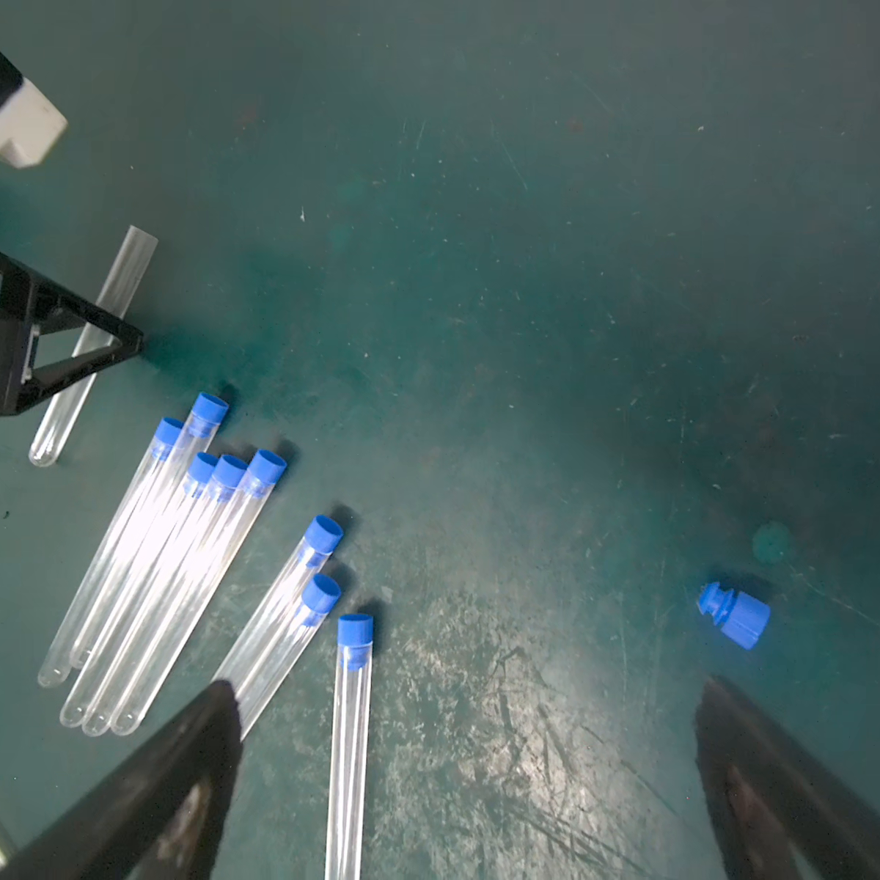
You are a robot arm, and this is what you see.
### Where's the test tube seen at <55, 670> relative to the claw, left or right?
left

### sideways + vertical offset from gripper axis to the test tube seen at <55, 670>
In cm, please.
left: 23.9; down: 16.0

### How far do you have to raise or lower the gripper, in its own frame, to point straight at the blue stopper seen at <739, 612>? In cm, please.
down: 4.1

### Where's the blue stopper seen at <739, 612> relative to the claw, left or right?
right

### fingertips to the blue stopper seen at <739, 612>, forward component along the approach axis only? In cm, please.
6.4

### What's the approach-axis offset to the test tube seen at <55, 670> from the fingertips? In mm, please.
136

